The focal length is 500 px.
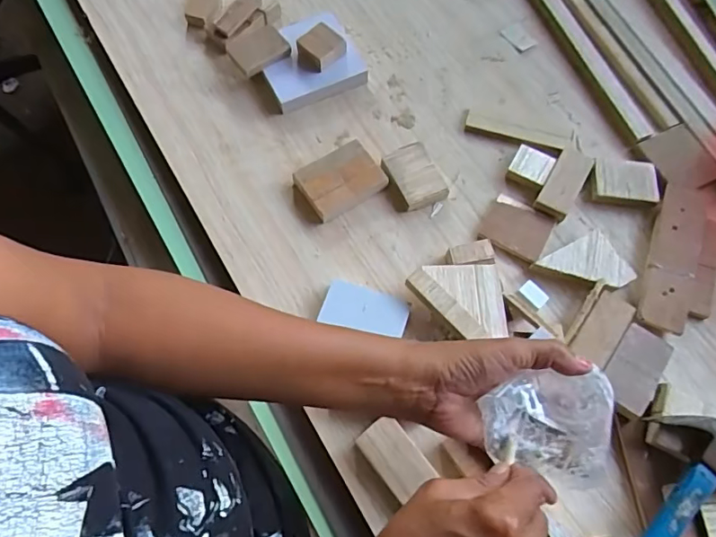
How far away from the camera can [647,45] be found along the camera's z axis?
595 mm

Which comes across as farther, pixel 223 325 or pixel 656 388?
pixel 656 388

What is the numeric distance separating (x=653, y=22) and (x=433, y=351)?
0.54m

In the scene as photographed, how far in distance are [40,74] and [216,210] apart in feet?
4.05

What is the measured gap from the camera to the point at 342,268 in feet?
1.65

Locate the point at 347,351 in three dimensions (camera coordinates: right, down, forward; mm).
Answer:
(-7, 53, 318)

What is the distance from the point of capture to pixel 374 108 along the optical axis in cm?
58.0

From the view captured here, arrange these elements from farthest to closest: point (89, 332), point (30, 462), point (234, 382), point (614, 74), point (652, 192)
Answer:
point (614, 74) → point (652, 192) → point (234, 382) → point (89, 332) → point (30, 462)

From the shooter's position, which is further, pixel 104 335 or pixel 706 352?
pixel 706 352

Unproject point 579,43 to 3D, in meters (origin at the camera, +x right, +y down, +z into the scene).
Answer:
(0.274, -0.278, 0.623)

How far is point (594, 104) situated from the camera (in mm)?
585

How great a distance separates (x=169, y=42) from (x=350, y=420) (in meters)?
0.50

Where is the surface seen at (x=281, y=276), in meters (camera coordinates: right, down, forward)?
(-0.077, 0.008, 0.507)

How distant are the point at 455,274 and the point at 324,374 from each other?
0.672ft

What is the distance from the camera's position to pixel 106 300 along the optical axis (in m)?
0.28

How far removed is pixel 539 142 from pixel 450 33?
0.19 meters

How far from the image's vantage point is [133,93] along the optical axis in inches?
22.78

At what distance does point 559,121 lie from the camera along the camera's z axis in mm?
569

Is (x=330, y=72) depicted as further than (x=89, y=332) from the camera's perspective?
Yes

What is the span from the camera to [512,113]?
572mm

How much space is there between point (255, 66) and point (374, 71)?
139 millimetres

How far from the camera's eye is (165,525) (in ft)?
0.76

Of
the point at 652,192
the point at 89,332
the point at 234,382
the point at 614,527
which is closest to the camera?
the point at 89,332
